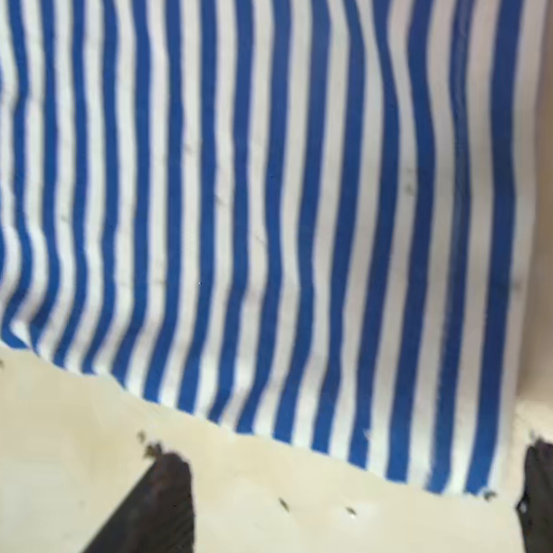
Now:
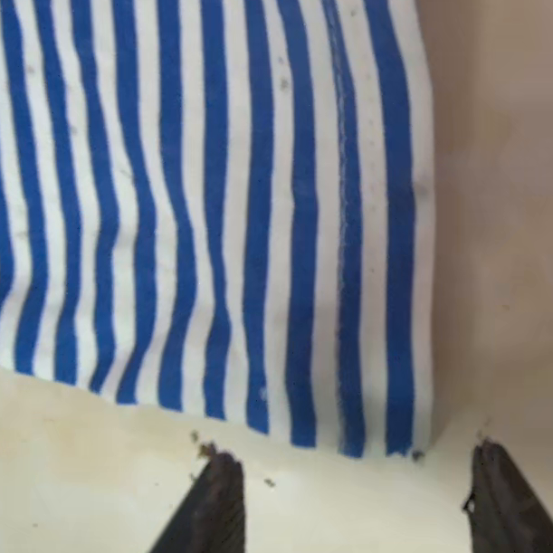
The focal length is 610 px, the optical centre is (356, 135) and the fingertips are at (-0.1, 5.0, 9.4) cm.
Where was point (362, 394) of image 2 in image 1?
[452, 442]
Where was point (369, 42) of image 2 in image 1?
[490, 171]
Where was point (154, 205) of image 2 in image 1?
[283, 271]
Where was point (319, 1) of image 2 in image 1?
[452, 136]
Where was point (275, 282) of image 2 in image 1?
[386, 345]
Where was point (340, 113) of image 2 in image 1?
[455, 218]
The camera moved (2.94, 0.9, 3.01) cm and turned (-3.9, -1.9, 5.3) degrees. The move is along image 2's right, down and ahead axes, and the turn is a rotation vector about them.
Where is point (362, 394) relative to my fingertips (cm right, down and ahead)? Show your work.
Same point in image 1: (452, 442)
Lens distortion: small
Corrected for the turn = (452, 442) rotated by (3.9, 1.9, -5.3) degrees = (495, 383)
Disparity in x = 495 - 362 = 133 px
Pixels from centre = 495 - 356 = 139 px
Depth = (focal length * move right - pixels from centre * move ahead) / disparity = (610 * 2.94 - 139 * 3.01) / 133 = (1793.4 - 418.39) / 133 = 1375.01 / 133 = 10.3 cm
Right of the camera: about 0.1 cm
Down from the camera: about 4.1 cm
From the fingertips = (right, down, depth) - fingertips = (0.1, 4.1, 10.3) - (-0.1, 5.0, 9.4) = (0.2, -0.9, 0.9) cm
Would the fingertips close on that exact spot? maybe
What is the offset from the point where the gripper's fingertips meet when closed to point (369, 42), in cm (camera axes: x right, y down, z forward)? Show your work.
Same point in image 1: (490, 171)
Lens distortion: small
Corrected for the turn = (490, 171) rotated by (3.9, 1.9, -5.3) degrees = (512, 116)
Disparity in x = 512 - 369 = 143 px
Pixels from centre = 512 - 356 = 156 px
Depth = (focal length * move right - pixels from centre * move ahead) / disparity = (610 * 2.94 - 156 * 3.01) / 143 = (1793.4 - 469.56) / 143 = 1323.84 / 143 = 9.3 cm
Right of the camera = (x - centre x) * depth / focal length = (369 - 356) * 9.3 / 610 = 0.2 cm
Down from the camera = (y - centre y) * depth / focal length = (42 - 135) * 9.3 / 610 = -1.4 cm
From the fingertips = (right, down, depth) - fingertips = (0.2, -1.4, 9.3) - (-0.1, 5.0, 9.4) = (0.3, -6.4, -0.1) cm
Would the fingertips close on that exact spot? no
